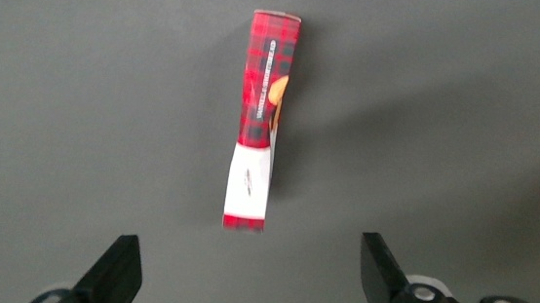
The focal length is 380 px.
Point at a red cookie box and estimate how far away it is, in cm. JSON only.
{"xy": [261, 125], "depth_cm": 32.9}
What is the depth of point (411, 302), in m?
0.099
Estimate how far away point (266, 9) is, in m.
0.410
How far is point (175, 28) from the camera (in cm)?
41.6
